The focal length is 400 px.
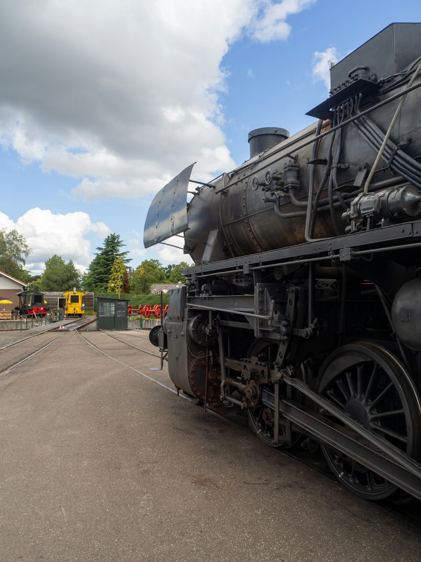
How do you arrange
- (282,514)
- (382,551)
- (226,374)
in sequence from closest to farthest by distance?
(382,551) → (282,514) → (226,374)

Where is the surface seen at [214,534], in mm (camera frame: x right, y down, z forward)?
(34, 1964, 3086)

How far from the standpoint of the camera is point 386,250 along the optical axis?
2697 millimetres

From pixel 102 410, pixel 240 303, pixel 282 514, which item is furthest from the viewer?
pixel 102 410

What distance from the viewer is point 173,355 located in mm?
6242

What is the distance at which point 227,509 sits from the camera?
11.3ft

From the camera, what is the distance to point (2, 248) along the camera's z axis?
196 ft

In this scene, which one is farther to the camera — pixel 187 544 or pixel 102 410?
pixel 102 410

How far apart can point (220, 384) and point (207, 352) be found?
0.50m

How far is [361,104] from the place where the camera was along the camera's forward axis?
3.52 metres

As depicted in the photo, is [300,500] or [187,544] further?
[300,500]

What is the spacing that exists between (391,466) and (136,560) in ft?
6.40

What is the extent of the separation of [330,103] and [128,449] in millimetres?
4455

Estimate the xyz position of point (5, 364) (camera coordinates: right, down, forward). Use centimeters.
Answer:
(-621, 252, 1204)

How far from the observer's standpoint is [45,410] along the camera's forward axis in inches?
267

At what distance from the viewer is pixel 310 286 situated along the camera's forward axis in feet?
12.4

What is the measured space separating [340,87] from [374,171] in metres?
0.93

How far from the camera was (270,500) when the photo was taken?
11.8ft

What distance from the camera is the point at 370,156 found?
337cm

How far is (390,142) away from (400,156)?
157 mm

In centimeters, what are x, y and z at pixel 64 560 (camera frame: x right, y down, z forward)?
(-102, 195, 278)

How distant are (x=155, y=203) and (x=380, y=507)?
5742mm

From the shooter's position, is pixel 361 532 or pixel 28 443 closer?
pixel 361 532
